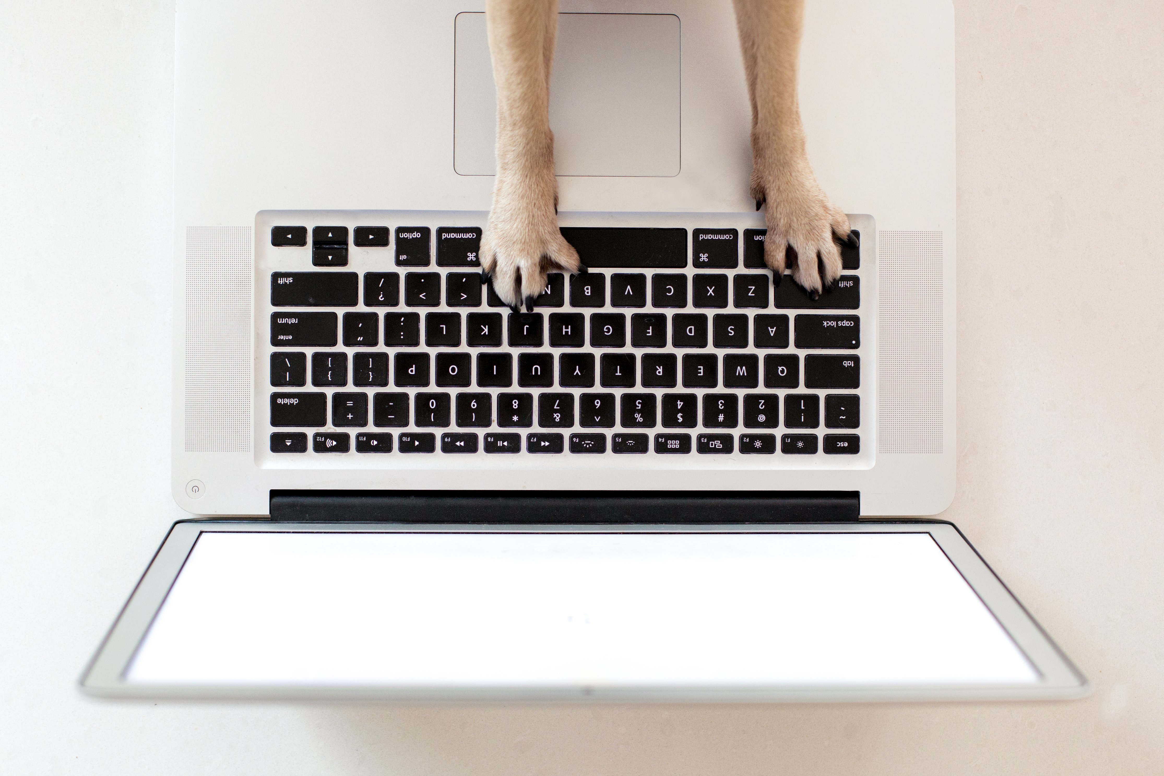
<question>Give me the range from the camera to the speaker grille at (909,341). Answer in cm. Use a full sentence.</question>
<answer>From the lens, the speaker grille at (909,341) is about 35.7 centimeters away.</answer>
<question>If you measured straight from the black key at (629,247) to the speaker grille at (909,341) with a ruler, what would you get? Answer in cm. Use a full sentence.</question>
<answer>As the crow flies, the black key at (629,247) to the speaker grille at (909,341) is 13.7 centimeters.</answer>
<question>Estimate how far from the lens the trackpad at (583,97) is. Answer in cm. Use a full sentence.</question>
<answer>Measured from the camera, the trackpad at (583,97) is 35.9 centimeters away.</answer>
<question>In three-dimensional space, how far apart are the blank white screen at (573,609) and the laptop hinge at (559,505)? Answer in cm. Use a full sentence.</question>
<answer>The actual distance between the blank white screen at (573,609) and the laptop hinge at (559,505) is close to 5.1 centimeters.</answer>
